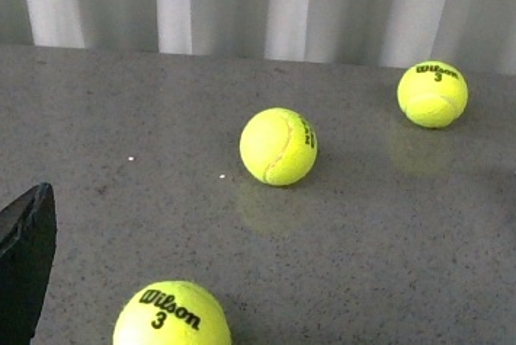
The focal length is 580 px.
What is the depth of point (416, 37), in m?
0.684
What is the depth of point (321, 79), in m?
0.680
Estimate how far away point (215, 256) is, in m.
0.436
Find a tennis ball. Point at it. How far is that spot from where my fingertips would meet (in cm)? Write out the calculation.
Where the fingertips would meet: at (285, 209), depth: about 10.2 cm
Tennis ball: at (172, 341), depth: about 31.1 cm
Ahead = object depth - fingertip depth = 31.1 - 10.2 = 20.9 cm
Right of the fingertips: about -4.2 cm
Down from the fingertips: about 11.5 cm
Total distance = sqrt(ahead^2 + right^2 + down^2) = sqrt(20.9^2 + (-4.2)^2 + 11.5^2) = 24.2 cm
